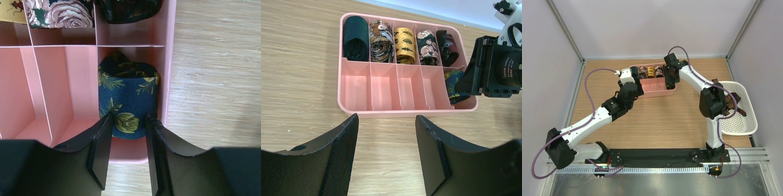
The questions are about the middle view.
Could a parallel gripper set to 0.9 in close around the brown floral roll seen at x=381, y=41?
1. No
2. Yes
1
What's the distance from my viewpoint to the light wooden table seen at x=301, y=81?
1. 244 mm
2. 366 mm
2
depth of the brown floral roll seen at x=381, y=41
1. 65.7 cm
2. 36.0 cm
2
